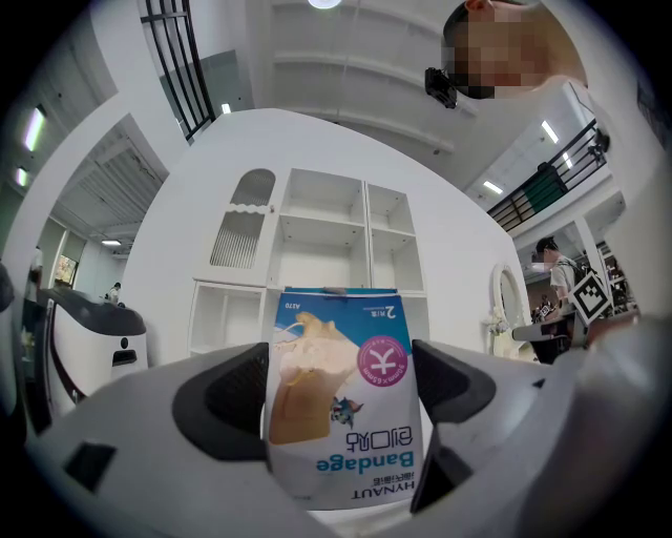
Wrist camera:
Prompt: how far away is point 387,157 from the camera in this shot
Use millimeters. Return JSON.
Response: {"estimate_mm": 1367}

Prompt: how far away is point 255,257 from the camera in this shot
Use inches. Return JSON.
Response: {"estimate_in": 21.8}

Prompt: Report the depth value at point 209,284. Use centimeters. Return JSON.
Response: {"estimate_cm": 49.3}

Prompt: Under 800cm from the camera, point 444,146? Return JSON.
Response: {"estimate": true}

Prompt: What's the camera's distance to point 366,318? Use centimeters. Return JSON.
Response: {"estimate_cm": 9.8}

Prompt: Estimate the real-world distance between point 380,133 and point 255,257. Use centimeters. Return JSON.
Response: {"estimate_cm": 499.7}

